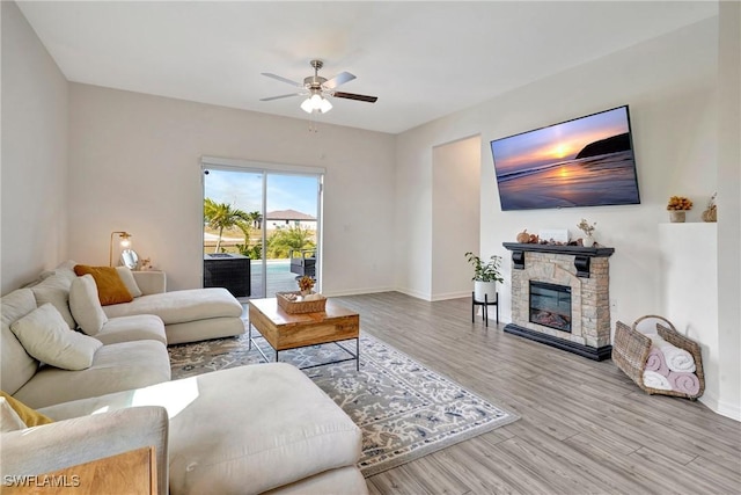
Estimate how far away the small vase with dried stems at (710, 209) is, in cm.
278.5
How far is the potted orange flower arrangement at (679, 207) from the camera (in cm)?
304.1
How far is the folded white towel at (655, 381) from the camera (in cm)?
269.0
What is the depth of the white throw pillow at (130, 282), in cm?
401.6
